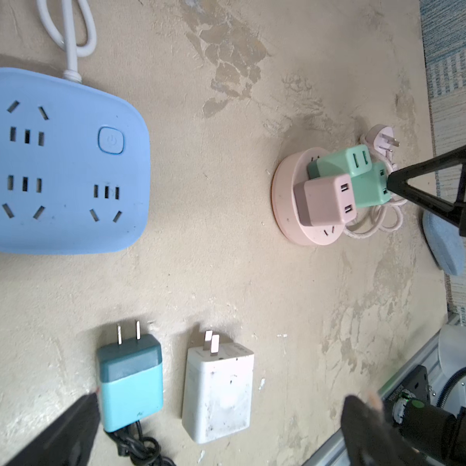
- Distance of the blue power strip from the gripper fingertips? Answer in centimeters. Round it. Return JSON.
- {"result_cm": 13}
